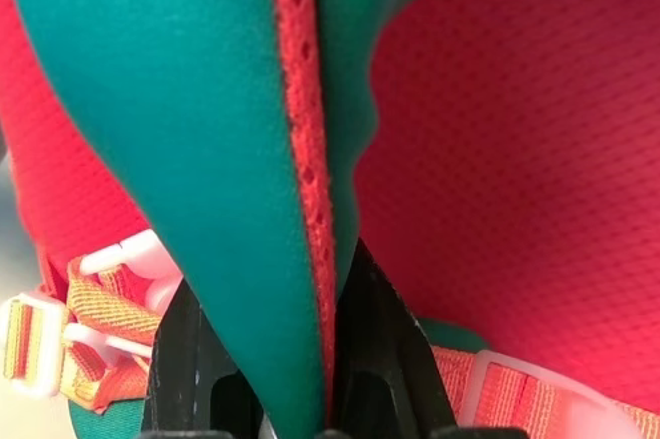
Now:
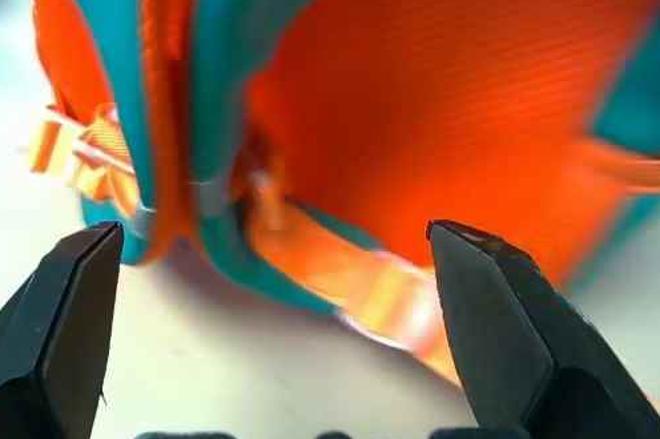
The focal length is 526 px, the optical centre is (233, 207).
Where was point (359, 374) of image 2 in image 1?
out of view
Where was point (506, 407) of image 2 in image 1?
on the gripper
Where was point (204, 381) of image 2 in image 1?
out of view
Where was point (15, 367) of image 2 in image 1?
on the gripper
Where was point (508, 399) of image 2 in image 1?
on the gripper
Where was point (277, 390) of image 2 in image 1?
out of view
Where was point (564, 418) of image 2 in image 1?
on the gripper
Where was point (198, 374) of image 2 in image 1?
out of view
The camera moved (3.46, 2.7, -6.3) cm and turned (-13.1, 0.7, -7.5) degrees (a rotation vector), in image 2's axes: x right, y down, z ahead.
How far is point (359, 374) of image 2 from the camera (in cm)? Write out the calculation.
In image 1: out of view, so can't triangulate
Depth by eye ≈ 24.5 cm
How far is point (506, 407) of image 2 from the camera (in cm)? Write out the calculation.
In image 1: it moves with the camera, so can't triangulate
Depth by eye ≈ 9.0 cm
